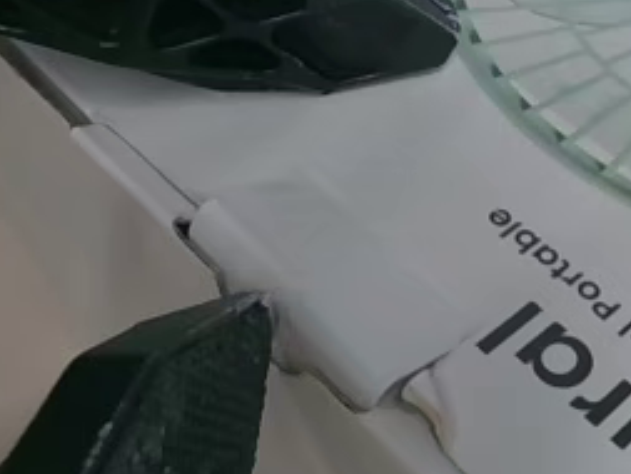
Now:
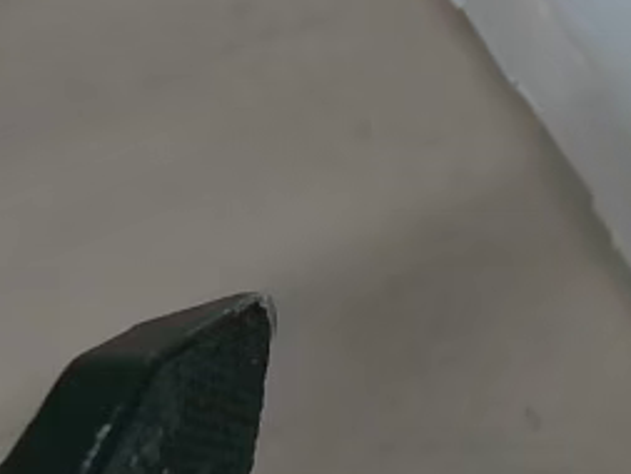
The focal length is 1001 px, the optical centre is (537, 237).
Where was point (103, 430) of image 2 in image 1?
on the gripper
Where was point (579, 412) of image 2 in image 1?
out of view
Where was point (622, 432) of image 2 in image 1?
out of view
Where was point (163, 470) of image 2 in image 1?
on the gripper
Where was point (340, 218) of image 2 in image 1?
out of view
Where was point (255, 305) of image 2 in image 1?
on the gripper
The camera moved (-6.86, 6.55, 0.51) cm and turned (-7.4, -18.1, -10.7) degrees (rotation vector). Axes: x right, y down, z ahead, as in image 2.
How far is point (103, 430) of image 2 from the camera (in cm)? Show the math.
Match in image 1: it moves with the camera, so can't triangulate
Depth by eye ≈ 6.7 cm
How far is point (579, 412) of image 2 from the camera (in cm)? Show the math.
Match in image 1: out of view, so can't triangulate
Depth by eye ≈ 14.9 cm
